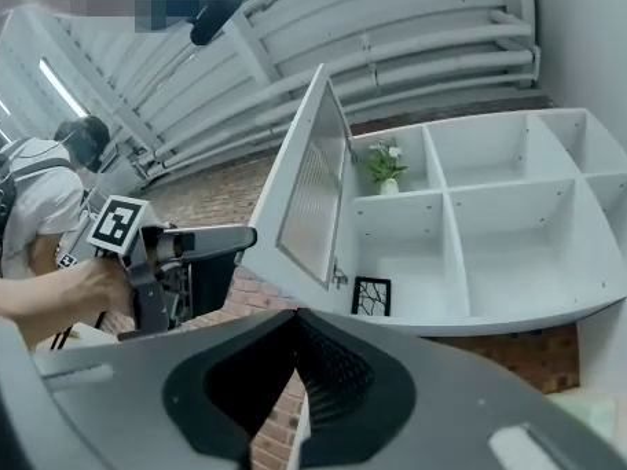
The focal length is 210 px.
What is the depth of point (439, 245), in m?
0.618
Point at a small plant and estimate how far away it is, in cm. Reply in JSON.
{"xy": [384, 154], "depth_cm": 72.7}
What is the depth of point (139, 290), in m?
0.167
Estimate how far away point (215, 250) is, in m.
0.203
